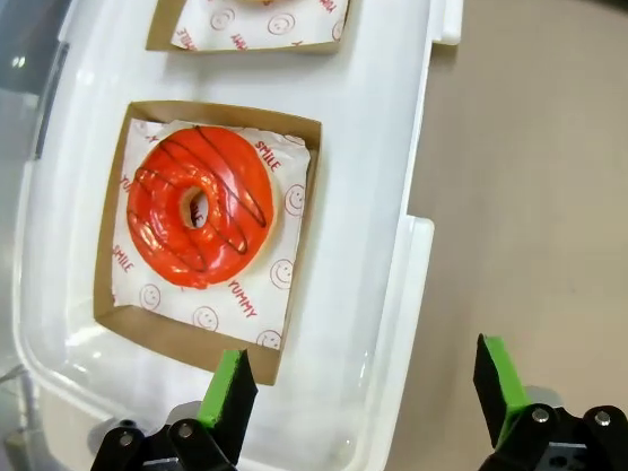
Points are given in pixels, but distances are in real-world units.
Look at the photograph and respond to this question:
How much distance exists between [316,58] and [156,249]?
148 millimetres

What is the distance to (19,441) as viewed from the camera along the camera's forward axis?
30.2cm

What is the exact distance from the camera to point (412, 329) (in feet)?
0.655

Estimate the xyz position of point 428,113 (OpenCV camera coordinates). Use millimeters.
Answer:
(66, -71, 224)

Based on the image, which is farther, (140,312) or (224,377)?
(140,312)

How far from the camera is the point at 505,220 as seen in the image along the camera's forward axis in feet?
0.701

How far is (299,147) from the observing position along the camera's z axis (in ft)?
0.732

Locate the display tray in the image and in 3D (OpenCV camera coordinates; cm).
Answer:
(362,166), at (2.7, -3.9, 22.9)

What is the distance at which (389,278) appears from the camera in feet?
0.674

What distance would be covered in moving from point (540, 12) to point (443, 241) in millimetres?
163

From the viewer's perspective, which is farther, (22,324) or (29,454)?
(29,454)

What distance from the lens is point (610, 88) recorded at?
196 millimetres

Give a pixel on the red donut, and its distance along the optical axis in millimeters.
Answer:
(200,219), 233 millimeters

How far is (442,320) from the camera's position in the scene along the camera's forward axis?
0.726 feet

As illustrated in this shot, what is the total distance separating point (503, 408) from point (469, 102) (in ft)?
0.589

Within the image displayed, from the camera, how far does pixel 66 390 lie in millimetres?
259

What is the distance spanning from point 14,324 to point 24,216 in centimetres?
9.1

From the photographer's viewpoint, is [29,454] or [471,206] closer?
[471,206]

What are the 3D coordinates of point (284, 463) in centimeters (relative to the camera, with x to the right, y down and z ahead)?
(-2.0, 14.1, 22.7)
